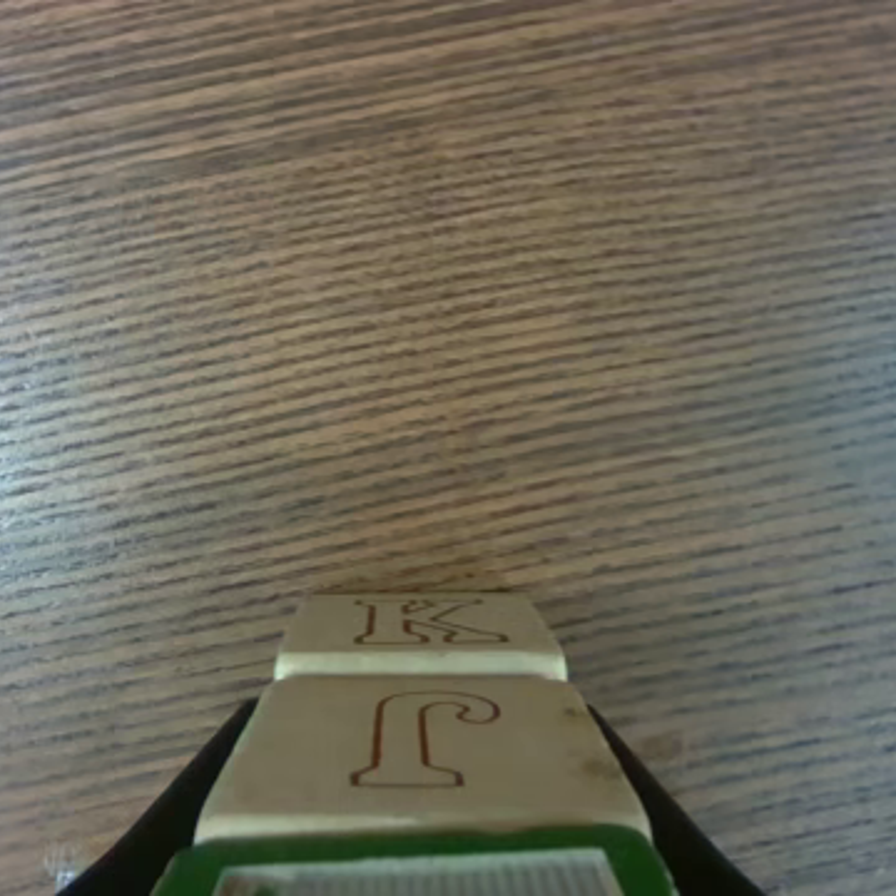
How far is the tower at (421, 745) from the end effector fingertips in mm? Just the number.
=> 24
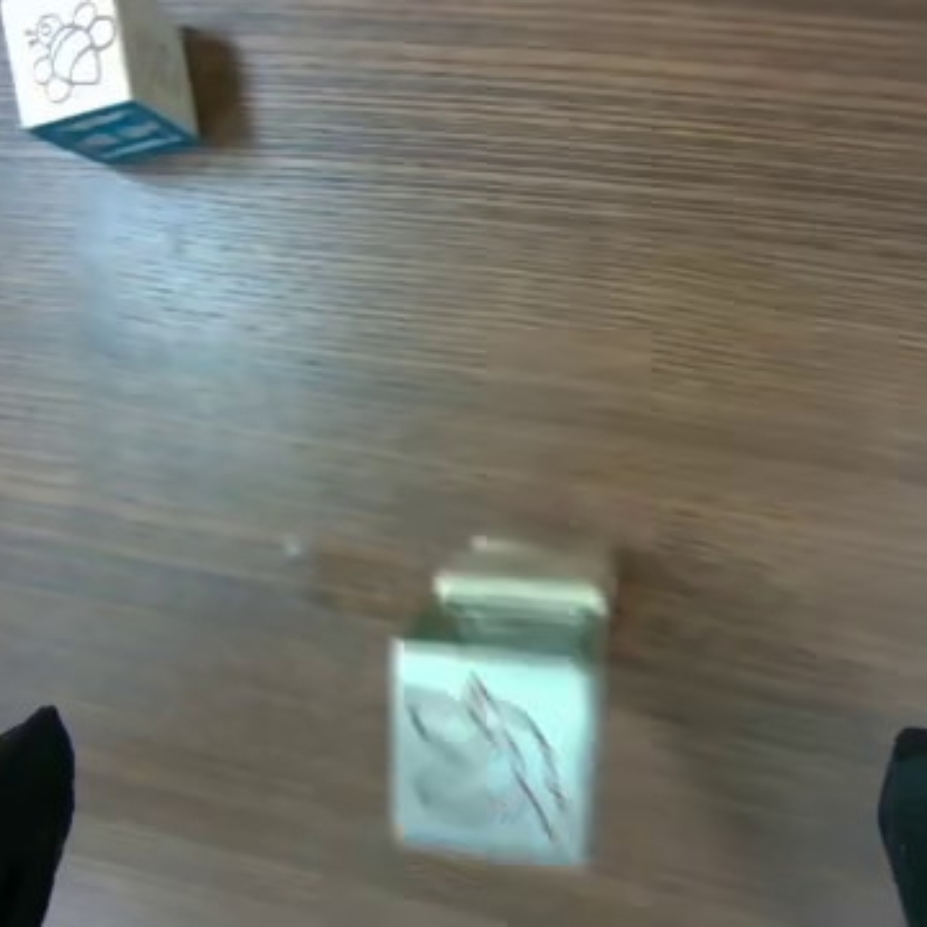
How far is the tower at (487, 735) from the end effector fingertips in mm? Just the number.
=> 27
